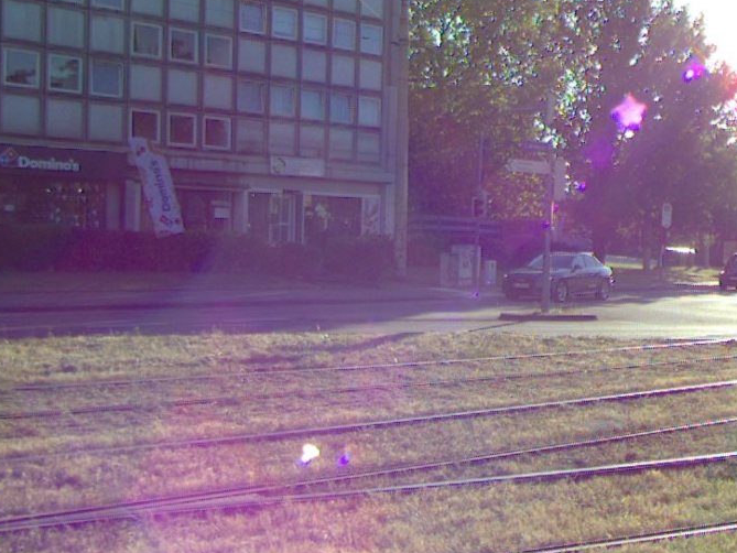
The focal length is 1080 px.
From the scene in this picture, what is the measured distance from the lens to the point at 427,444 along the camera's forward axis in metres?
7.66

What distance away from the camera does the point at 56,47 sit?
37681 mm

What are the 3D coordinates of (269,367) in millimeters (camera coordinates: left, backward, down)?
(996, -11548, 904)

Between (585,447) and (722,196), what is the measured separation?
51590mm

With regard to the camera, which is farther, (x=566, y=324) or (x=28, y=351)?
(x=566, y=324)

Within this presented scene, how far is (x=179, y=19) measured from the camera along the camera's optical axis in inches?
1593

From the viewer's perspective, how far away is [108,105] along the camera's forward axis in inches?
1533

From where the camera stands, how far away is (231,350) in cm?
1265

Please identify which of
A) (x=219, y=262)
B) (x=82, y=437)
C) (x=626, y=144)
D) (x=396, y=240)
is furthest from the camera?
(x=626, y=144)

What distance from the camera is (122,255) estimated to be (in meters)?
31.2

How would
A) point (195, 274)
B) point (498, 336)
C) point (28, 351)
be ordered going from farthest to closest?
point (195, 274)
point (498, 336)
point (28, 351)

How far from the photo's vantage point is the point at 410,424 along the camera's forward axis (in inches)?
332

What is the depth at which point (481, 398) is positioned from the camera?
31.9 ft

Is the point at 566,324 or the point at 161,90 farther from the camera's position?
the point at 161,90

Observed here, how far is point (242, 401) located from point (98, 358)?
122 inches

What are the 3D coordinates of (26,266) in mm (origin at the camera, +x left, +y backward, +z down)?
(8419, -28428, -261)

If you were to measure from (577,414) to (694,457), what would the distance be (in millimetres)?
1611

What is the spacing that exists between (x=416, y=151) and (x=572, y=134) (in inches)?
360

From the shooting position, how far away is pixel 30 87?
3718 centimetres

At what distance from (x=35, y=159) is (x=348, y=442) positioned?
1246 inches

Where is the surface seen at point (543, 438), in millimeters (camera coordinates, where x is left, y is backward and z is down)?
(-1298, -7906, 1149)

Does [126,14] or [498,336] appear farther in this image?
[126,14]

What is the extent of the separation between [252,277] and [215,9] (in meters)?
14.7
